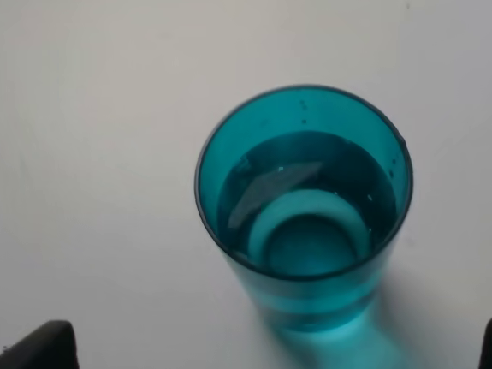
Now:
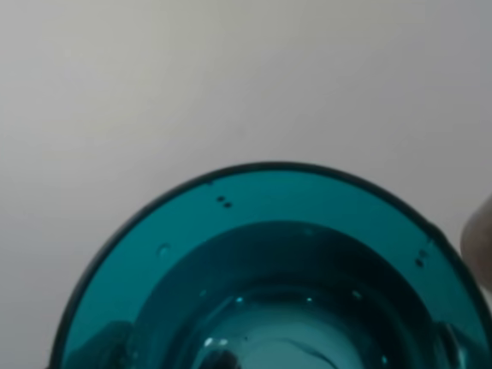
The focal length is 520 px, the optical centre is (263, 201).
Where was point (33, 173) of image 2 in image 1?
[120, 233]
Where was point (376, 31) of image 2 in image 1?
out of view
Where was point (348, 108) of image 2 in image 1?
out of view
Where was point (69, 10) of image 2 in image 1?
[218, 39]
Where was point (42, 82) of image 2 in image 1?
[163, 120]
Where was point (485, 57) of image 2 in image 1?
out of view
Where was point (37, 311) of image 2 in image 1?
out of view
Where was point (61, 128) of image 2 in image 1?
[169, 184]
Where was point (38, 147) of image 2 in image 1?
[136, 201]
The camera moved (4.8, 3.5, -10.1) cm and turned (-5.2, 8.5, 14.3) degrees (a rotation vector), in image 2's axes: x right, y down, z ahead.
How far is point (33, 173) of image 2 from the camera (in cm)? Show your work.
Match in image 1: (120, 233)
Lens distortion: small
Without the rotation = (120, 233) rotated by (5.2, -8.5, -14.3) degrees = (42, 232)
Parallax in y = 232 - 173 = 59 px
Pixels from centre = 232 - 201 = 31 px
Depth = (focal length * move down - pixels from centre * move ahead) / parallax = (520 * 3.5 - 31 * (-10.1)) / 59 = (1820 - (-313.1)) / 59 = 2133.1 / 59 = 36.2 cm
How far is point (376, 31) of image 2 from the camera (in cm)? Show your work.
Match in image 1: out of view, so can't triangulate
Estimated depth ≈ 36.1 cm
